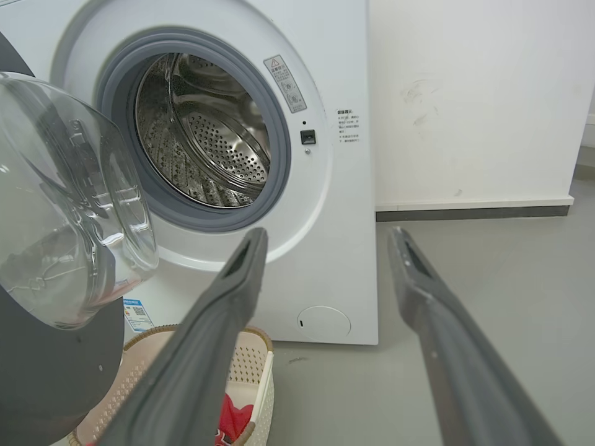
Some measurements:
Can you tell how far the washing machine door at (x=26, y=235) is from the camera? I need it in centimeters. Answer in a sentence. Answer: In this image, the depth of the washing machine door at (x=26, y=235) is roughly 25.7 cm.
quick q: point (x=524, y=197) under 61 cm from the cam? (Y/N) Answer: N.
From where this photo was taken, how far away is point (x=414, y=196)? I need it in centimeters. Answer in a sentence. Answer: In camera coordinates, point (x=414, y=196) has a depth of 109.3 cm.
